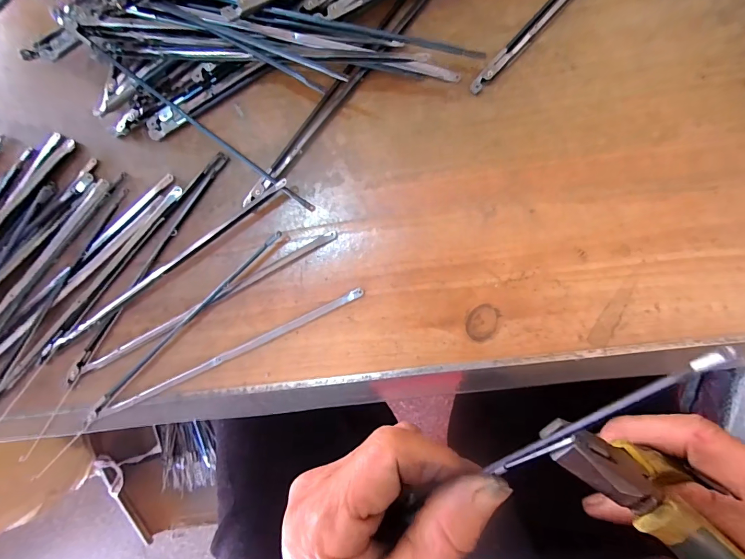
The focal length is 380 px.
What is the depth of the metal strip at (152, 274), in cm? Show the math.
Opposite edges: (42, 356), (285, 184)
Physical span ≈ 17.6 cm
Span in pixels = sqrt((285 - 42)^2 + (356 - 184)^2) = 298 px
Depth = focal length * physical span / span in pixels = 380 * 17.6 / 298 = 22.4 cm
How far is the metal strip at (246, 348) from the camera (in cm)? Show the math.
Opposite edges: (101, 416), (364, 291)
Physical span ≈ 17.1 cm
Span in pixels = sqrt((364 - 101)^2 + (416 - 291)^2) = 291 px
Depth = focal length * physical span / span in pixels = 380 * 17.1 / 291 = 22.3 cm
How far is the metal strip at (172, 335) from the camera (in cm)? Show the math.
Opposite edges: (89, 416), (279, 231)
Physical span ≈ 15.6 cm
Span in pixels = sqrt((279 - 89)^2 + (416 - 231)^2) = 265 px
Depth = focal length * physical span / span in pixels = 380 * 15.6 / 265 = 22.4 cm
